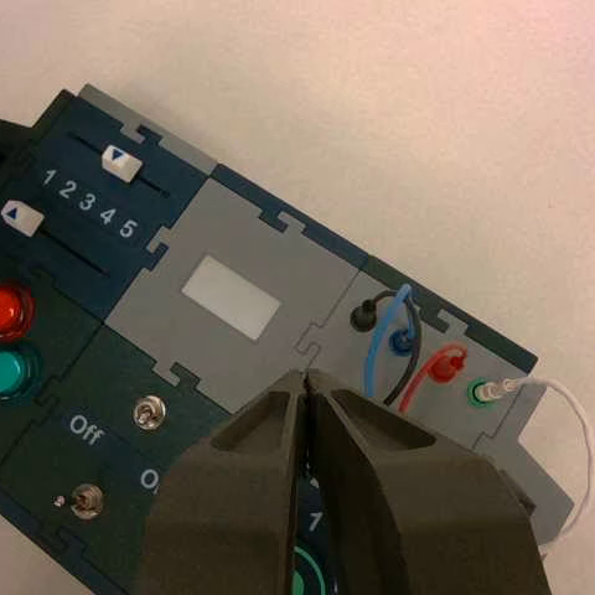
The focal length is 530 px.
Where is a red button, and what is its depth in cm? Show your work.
Pixel: (6, 304)
Edges: (5, 285), (5, 339)
Size in the image = 339 - 285 = 54 px
Physical size ≈ 2.9 cm
Depth = focal length · physical size / size in the image = 530 · 2.9 / 54 = 28.5 cm
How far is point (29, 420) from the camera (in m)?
0.274
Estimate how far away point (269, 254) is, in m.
0.284
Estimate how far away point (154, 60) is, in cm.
41.6
